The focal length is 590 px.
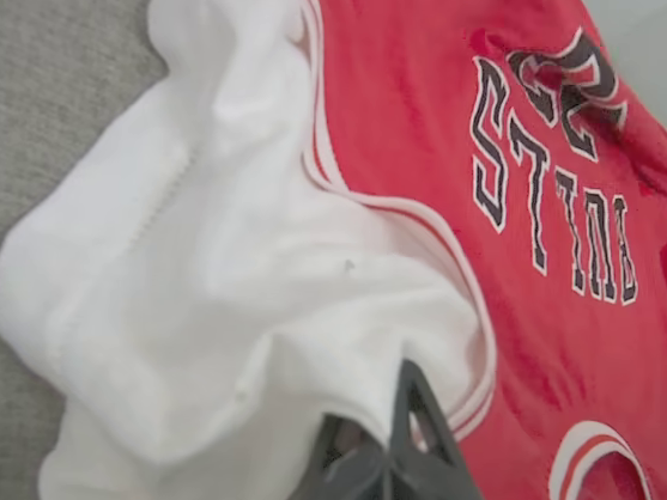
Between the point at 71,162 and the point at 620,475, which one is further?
the point at 620,475

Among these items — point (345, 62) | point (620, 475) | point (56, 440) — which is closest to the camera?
point (56, 440)

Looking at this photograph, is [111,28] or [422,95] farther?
[422,95]

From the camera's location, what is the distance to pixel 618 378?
0.859ft

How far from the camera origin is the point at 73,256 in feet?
0.368

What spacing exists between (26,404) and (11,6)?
3.22 inches

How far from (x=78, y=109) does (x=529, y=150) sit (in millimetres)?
189

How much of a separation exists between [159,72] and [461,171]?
112 millimetres

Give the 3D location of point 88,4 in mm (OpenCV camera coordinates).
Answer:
(-55, -55, 141)

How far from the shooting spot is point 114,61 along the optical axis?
14.1 cm

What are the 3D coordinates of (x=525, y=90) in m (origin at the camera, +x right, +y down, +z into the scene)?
(0.086, -0.072, 0.264)

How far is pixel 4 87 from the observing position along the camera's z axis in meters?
0.125

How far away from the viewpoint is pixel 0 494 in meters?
0.110

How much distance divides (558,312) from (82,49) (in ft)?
0.634

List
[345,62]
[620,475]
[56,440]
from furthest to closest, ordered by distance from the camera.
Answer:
[620,475] → [345,62] → [56,440]

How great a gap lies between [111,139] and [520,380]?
0.153 meters

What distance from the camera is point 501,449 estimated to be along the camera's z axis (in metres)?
0.180

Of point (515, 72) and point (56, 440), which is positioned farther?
point (515, 72)

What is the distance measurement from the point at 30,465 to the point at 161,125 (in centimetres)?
7.3

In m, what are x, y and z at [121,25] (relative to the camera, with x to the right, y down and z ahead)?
(-0.049, -0.052, 0.145)

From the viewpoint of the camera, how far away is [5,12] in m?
0.129

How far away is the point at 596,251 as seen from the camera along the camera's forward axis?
0.921ft

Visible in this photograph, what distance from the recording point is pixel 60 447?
11.4 centimetres
